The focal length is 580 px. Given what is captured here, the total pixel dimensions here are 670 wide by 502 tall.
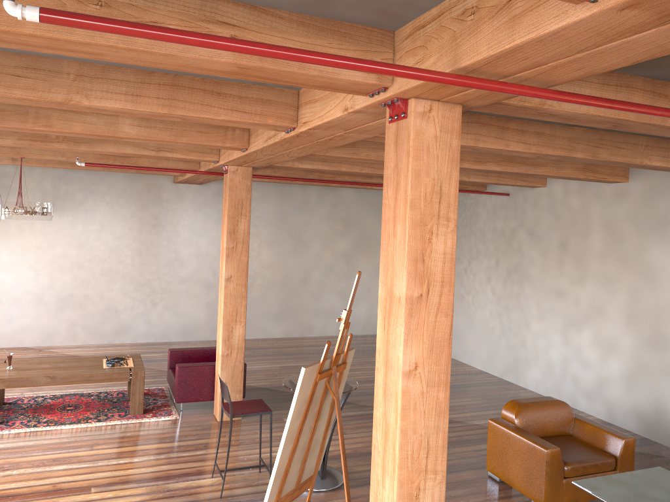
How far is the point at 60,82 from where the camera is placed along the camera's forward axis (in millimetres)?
3595

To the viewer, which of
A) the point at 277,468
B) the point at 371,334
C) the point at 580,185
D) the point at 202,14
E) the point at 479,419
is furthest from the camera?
the point at 371,334

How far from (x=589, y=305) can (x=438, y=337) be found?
5816 mm

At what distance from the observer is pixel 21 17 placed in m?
1.73

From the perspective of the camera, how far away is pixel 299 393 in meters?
3.53

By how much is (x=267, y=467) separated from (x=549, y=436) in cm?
278

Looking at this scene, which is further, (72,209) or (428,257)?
(72,209)

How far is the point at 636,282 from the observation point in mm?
7239

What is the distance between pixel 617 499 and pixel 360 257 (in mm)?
8851

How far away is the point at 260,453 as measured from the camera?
5.59 m

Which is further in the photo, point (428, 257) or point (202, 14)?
point (428, 257)

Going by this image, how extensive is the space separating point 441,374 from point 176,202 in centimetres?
914

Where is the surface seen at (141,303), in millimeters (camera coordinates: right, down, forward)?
(-3698, 1515, 11049)

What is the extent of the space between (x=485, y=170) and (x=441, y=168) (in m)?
3.92

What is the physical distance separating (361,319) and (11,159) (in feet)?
24.5

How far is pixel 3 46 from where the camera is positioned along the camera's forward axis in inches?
95.7

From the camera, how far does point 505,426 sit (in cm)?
555

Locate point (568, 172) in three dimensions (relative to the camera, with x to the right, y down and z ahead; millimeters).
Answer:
(2836, -623, 7029)

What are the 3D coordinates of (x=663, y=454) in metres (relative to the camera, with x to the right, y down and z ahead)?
(3.69, 2.59, 6.51)

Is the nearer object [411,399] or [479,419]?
[411,399]

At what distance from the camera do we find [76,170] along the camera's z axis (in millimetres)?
10589

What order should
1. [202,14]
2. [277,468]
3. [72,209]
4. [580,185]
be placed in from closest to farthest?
[202,14] < [277,468] < [580,185] < [72,209]

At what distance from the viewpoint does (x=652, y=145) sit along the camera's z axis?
551 centimetres
